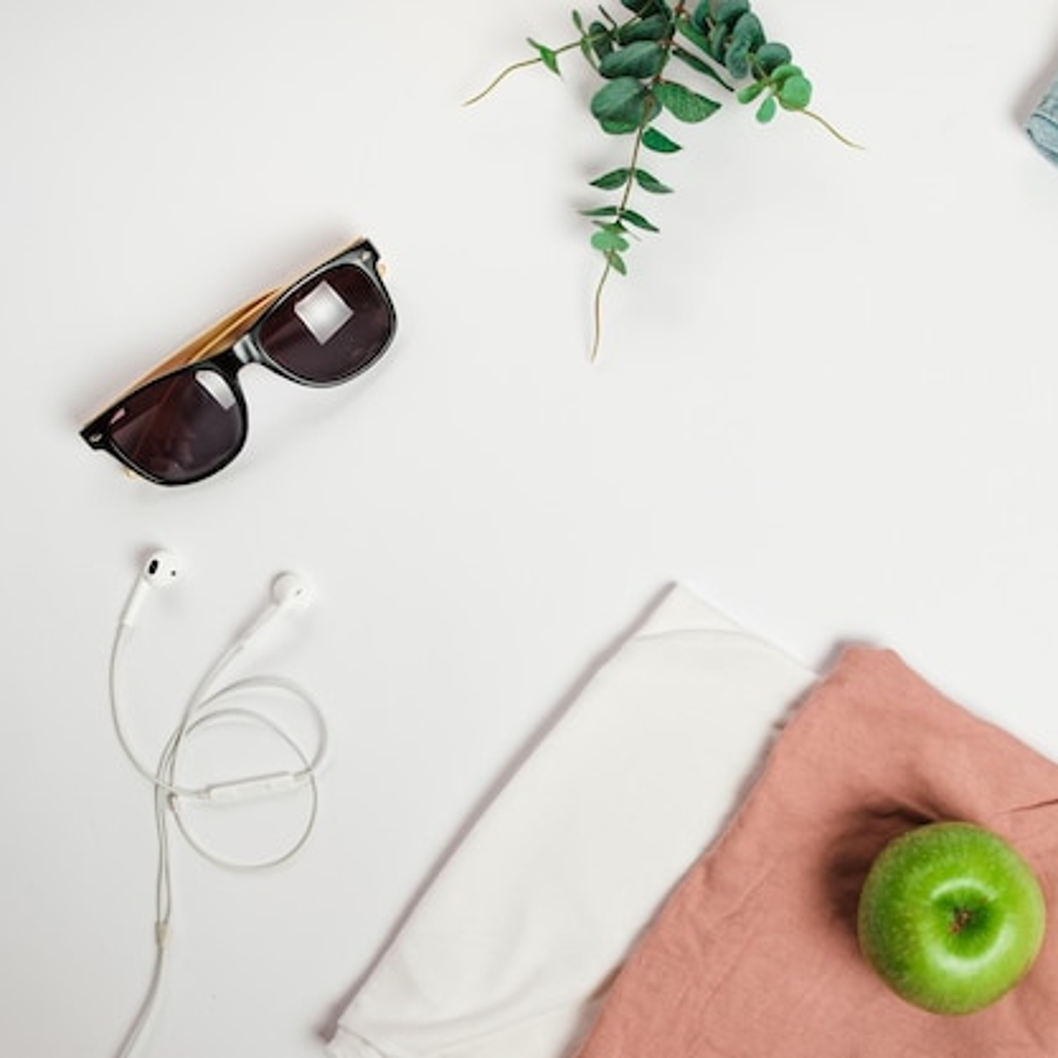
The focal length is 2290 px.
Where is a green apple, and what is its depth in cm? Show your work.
Pixel: (950, 917)
Edge pixels: (929, 823), (973, 1011)
Apparent span = √((973 − 929)² + (1011 − 823)²) = 193 px
Actual span ≈ 7.2 cm
Depth = focal length × actual span ÷ apparent span = 2290 × 7.2 ÷ 193 = 85.4 cm
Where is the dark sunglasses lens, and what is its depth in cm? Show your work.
Pixel: (181, 427)
Edge pixels: (112, 445), (242, 407)
Apparent span = √((242 − 112)² + (445 − 407)²) = 135 px
Actual span ≈ 5.5 cm
Depth = focal length × actual span ÷ apparent span = 2290 × 5.5 ÷ 135 = 93.3 cm
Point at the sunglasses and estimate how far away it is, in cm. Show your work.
Pixel: (265, 336)
Edge pixels: (112, 455), (381, 280)
Apparent span = √((381 − 112)² + (455 − 280)²) = 321 px
Actual span ≈ 13.2 cm
Depth = focal length × actual span ÷ apparent span = 2290 × 13.2 ÷ 321 = 94.2 cm
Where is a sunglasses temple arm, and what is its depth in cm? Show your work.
Pixel: (209, 341)
Edge pixels: (110, 404), (280, 293)
Apparent span = √((280 − 110)² + (404 − 293)²) = 203 px
Actual span ≈ 8.4 cm
Depth = focal length × actual span ÷ apparent span = 2290 × 8.4 ÷ 203 = 94.8 cm
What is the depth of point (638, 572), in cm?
94.8
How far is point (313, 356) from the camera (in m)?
0.94
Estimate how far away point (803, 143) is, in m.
0.97
